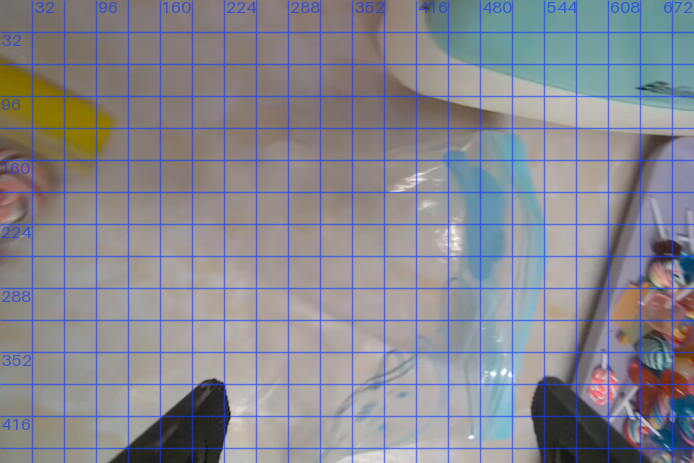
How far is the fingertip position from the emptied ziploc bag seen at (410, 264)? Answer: 9.6 cm
